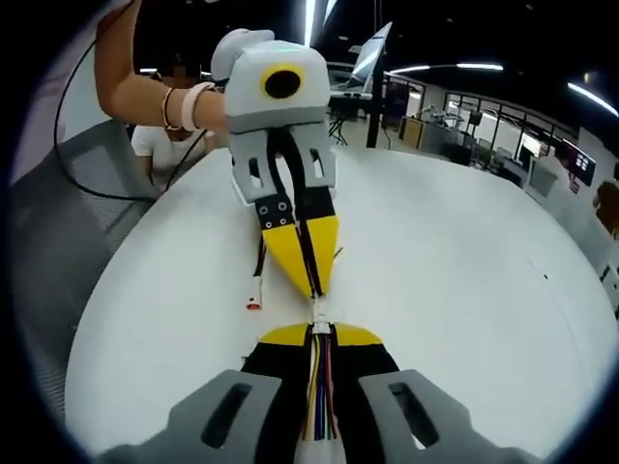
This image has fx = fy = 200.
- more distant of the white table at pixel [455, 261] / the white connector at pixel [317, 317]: white table
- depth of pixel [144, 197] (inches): 9.3
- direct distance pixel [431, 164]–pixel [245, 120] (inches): 20.5
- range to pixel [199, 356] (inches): 3.9
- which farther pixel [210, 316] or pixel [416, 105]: pixel [416, 105]
